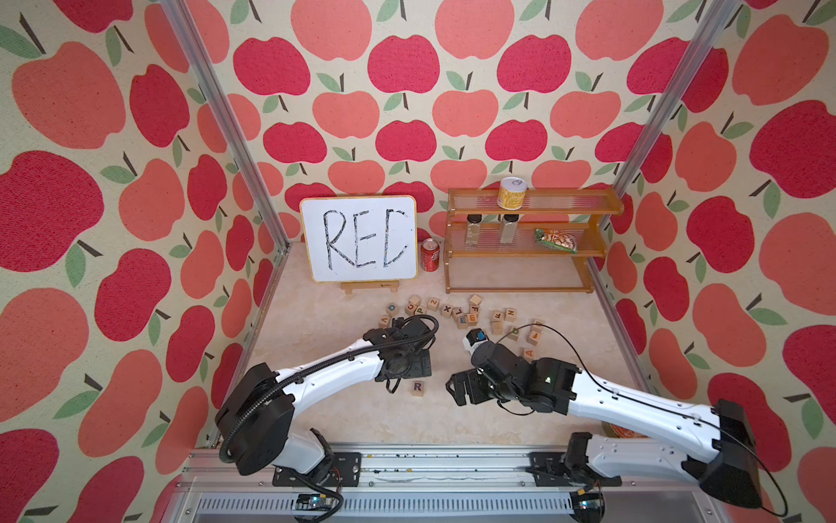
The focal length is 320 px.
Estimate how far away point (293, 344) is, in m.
0.964
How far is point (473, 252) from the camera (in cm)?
100.5
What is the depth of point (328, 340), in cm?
96.8
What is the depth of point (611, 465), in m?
0.591
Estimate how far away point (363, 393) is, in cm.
87.0
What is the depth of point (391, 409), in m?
0.844
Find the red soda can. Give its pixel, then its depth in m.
(430, 249), 1.069 m
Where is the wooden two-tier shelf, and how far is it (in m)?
(548, 245), 0.965 m
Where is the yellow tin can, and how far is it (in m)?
(510, 198), 0.883 m
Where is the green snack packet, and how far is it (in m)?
(563, 241), 0.952 m
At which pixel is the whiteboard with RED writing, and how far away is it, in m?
(352, 239), 0.992 m
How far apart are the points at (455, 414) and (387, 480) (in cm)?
22.5
